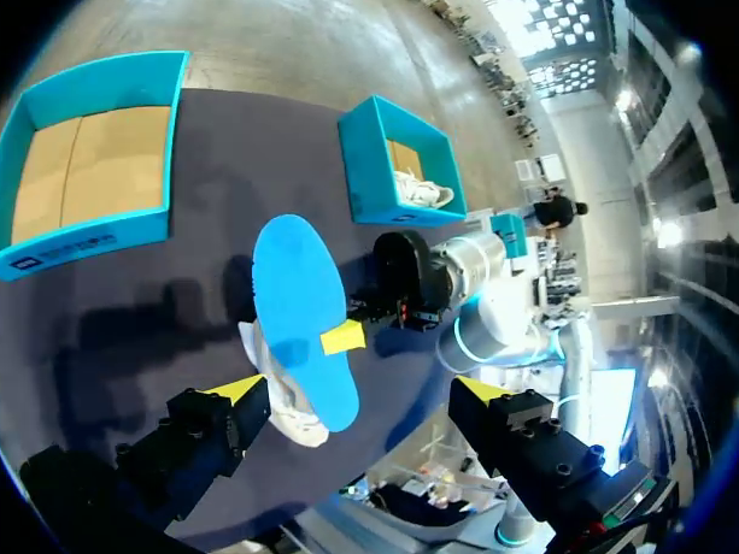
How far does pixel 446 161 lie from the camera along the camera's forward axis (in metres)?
0.764

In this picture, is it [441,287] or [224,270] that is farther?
[224,270]

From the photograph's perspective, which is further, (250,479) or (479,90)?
(479,90)

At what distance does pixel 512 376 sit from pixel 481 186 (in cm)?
298.5

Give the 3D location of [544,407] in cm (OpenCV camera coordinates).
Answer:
(6.0, 4.4, 6.3)

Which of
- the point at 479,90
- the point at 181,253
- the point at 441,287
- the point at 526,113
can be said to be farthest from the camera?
the point at 526,113

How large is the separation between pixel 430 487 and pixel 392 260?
8.163ft

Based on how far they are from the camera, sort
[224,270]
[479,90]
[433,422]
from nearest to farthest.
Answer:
1. [224,270]
2. [433,422]
3. [479,90]

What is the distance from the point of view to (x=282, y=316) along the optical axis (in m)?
0.209

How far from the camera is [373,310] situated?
10.43 inches

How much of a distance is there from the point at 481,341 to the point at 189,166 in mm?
583

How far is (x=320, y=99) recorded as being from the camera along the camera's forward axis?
1530 millimetres

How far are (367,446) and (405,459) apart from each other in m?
1.753

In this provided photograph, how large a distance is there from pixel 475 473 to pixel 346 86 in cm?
490.0

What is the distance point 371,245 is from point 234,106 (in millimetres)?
473

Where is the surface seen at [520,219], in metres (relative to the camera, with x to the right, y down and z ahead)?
(1.033, -0.397, 1.498)

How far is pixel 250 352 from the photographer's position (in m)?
0.387

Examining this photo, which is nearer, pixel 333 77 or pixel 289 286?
pixel 289 286

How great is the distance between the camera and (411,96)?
2.412 metres

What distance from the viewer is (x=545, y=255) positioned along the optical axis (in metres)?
3.531

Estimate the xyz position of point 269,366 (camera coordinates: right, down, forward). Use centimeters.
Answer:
(-14.9, 13.3, 34.2)

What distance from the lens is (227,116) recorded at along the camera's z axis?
0.383 metres

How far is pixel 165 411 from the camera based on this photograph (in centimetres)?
26.9
